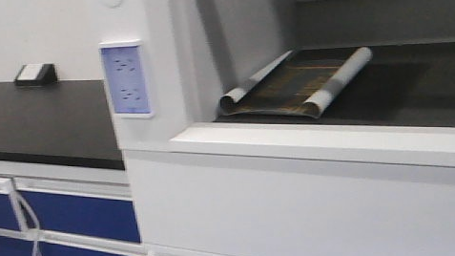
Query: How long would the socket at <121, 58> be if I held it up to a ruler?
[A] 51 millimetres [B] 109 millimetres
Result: [B] 109 millimetres
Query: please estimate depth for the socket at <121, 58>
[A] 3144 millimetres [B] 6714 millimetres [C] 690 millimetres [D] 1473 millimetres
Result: [C] 690 millimetres
